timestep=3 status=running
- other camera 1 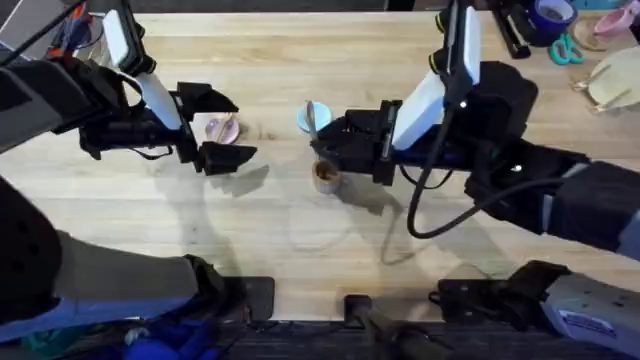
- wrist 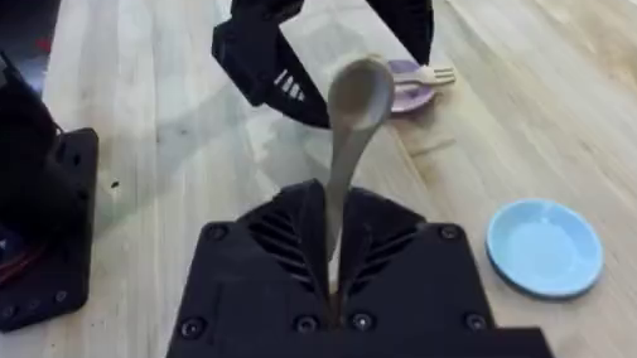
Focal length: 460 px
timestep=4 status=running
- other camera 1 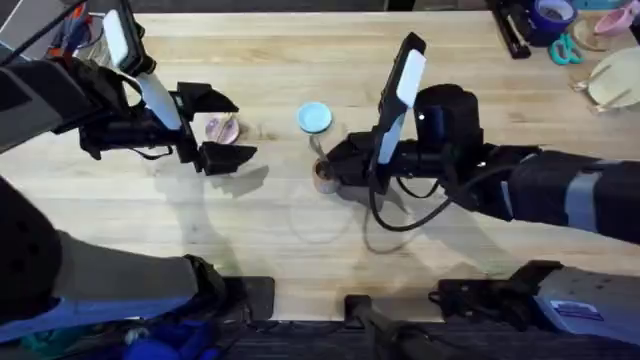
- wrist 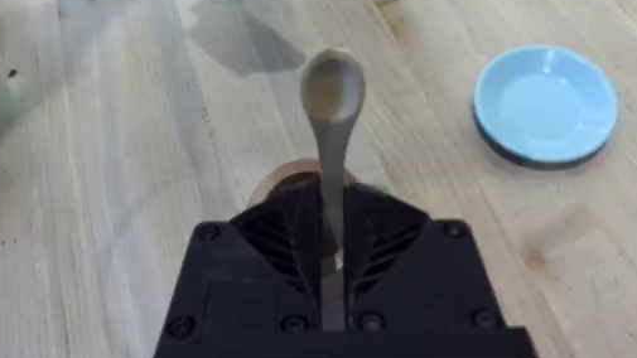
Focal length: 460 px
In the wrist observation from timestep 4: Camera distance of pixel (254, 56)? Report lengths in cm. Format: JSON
{"estimate_cm": 32.3}
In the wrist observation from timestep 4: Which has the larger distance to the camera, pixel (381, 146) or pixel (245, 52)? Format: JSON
{"estimate": "pixel (245, 52)"}
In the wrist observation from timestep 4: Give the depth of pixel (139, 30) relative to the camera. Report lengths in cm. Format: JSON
{"estimate_cm": 34.8}
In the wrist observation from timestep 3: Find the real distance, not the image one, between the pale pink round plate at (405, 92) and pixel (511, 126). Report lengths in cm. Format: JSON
{"estimate_cm": 10.5}
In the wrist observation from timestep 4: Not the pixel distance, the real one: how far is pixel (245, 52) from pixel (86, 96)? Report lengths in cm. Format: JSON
{"estimate_cm": 11.8}
